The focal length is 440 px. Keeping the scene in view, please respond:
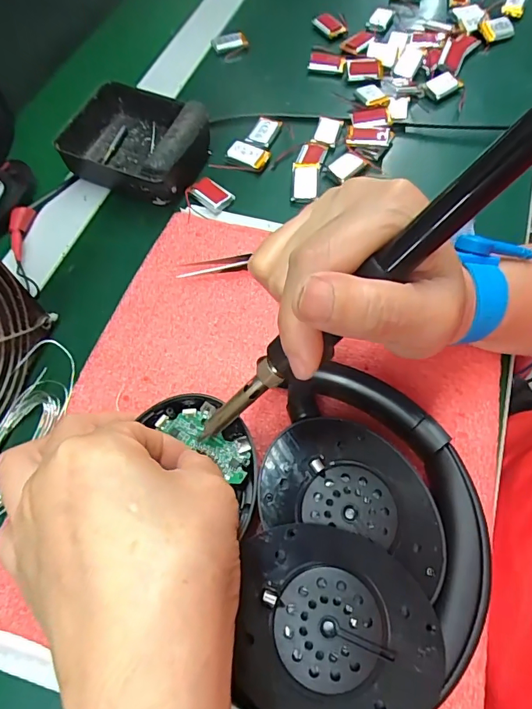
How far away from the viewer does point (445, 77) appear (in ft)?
1.246

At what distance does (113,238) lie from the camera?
32.2 centimetres

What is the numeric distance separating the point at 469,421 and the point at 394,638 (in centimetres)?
11.7

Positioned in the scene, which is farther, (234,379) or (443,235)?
(234,379)

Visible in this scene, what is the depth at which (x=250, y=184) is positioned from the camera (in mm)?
340

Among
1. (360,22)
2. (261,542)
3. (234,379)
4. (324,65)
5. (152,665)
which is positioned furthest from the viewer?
(360,22)

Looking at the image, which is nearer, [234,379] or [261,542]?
[261,542]

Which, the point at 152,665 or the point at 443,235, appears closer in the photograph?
the point at 152,665

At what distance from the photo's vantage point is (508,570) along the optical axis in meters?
0.259

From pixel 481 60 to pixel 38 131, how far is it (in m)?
0.861

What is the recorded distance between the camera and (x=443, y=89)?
376mm

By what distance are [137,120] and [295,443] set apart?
11.97 inches

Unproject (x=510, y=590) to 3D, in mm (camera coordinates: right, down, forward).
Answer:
(137, 133, 250)

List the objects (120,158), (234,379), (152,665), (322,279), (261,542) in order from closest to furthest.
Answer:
(152,665)
(322,279)
(261,542)
(234,379)
(120,158)

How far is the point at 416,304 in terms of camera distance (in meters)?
0.148

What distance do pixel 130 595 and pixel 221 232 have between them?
238 mm

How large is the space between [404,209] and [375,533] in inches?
5.15

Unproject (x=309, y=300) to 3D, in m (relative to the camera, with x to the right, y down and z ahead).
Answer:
(0.014, -0.017, 0.138)

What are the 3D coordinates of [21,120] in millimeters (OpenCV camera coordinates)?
(-492, -471, 893)

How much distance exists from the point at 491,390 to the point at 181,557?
19.6 cm

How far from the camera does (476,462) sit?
0.230 metres

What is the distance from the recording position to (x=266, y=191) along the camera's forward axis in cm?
33.5

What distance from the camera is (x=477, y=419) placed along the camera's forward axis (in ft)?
0.787
